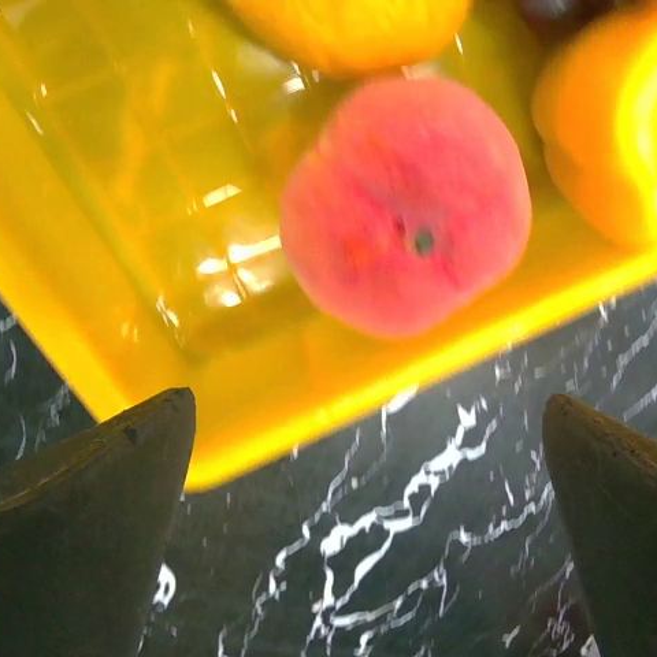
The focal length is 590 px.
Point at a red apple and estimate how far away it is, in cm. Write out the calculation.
Position in the image: (408, 197)
Opposite edges: (298, 277), (507, 129)
Apparent size = sqrt((507 - 298)^2 + (277 - 129)^2) = 256 px
Actual size ≈ 7.3 cm
Depth = focal length * actual size / apparent size = 590 * 7.3 / 256 = 16.8 cm
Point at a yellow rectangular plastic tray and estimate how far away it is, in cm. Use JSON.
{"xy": [93, 126], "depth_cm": 19.7}
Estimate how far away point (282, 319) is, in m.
0.242
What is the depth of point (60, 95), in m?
0.190
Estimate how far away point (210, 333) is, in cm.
23.8
